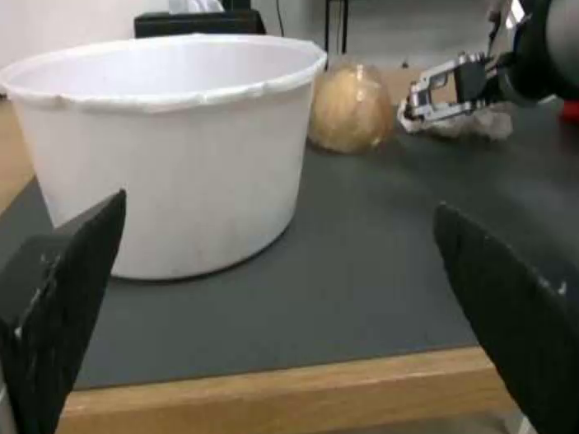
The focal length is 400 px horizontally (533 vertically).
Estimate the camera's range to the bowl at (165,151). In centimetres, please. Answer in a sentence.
It's 19.7 cm away.

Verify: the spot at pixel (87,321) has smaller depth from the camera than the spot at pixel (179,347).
Yep

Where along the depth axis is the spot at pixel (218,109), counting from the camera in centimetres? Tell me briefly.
Maybe 19.8 cm.

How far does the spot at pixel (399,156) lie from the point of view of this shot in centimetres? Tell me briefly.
Maybe 40.7 cm.

